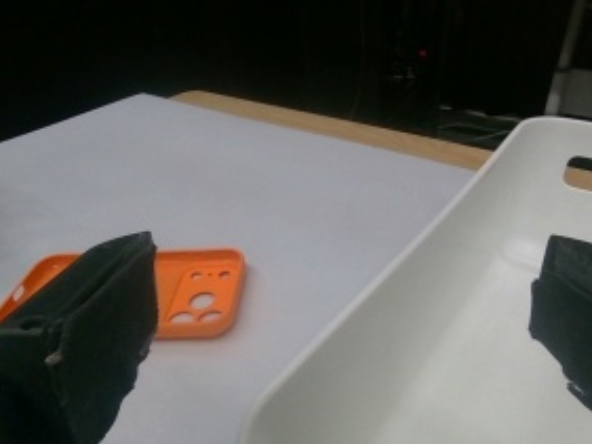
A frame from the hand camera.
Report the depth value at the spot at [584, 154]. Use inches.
10.8 inches
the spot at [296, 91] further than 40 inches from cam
yes
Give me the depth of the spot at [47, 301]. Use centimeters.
6.6 centimeters
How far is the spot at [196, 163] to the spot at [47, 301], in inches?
16.7 inches
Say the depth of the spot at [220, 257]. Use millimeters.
328 millimeters
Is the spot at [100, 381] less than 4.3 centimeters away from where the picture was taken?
no
